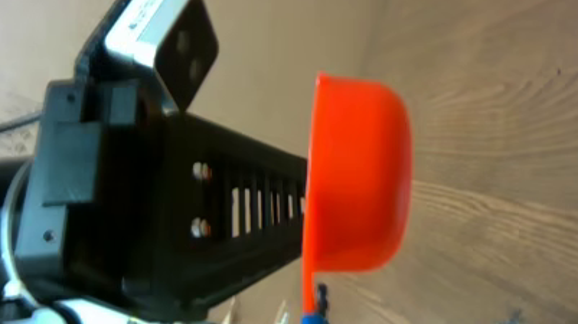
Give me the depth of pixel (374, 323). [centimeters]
Around 58.9 cm.
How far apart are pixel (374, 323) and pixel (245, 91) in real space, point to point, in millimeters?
It comes to 512 mm.
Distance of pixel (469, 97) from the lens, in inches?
I'd say 21.4 in.
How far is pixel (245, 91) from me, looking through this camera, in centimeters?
About 91.7 cm from the camera.
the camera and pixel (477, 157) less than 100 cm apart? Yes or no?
yes
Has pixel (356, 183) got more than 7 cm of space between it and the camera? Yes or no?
yes
